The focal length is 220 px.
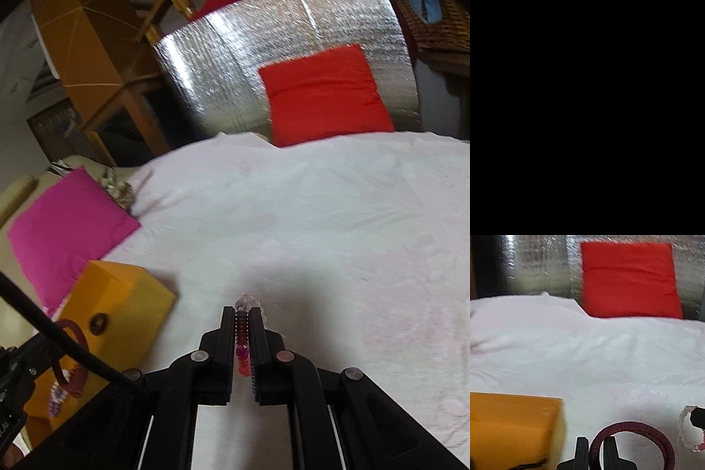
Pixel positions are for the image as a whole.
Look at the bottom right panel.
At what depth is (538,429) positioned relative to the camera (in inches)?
11.18

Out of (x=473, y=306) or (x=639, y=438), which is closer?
(x=639, y=438)

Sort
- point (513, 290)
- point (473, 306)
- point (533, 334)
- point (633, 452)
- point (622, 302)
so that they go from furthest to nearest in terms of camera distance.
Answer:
point (513, 290), point (622, 302), point (473, 306), point (533, 334), point (633, 452)

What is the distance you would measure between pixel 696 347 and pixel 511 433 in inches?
19.00

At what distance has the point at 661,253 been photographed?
87.0 centimetres

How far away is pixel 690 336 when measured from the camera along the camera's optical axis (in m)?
0.586

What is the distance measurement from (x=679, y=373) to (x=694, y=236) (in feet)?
2.633

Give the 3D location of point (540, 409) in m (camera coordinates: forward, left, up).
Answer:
(0.263, 0.059, -0.071)

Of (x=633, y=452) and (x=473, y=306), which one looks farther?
(x=473, y=306)

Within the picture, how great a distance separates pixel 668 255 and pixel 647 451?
89.7 cm

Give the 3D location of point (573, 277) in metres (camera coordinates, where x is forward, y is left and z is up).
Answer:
(1.000, 0.065, 0.361)

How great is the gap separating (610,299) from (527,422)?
0.631 metres

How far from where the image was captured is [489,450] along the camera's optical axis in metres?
0.253

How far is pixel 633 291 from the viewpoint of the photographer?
2.685 feet

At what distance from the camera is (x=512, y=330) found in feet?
1.912

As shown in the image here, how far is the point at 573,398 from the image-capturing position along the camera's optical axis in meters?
0.357

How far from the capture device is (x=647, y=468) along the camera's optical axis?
0.236 meters
